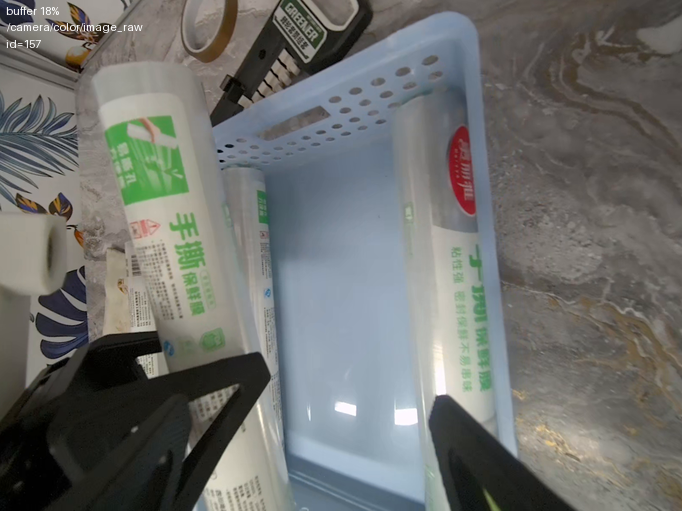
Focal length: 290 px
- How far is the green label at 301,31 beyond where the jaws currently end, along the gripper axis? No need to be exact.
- 260 mm
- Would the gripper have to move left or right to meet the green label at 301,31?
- left
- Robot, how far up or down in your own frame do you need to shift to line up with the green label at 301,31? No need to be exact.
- up: 140 mm
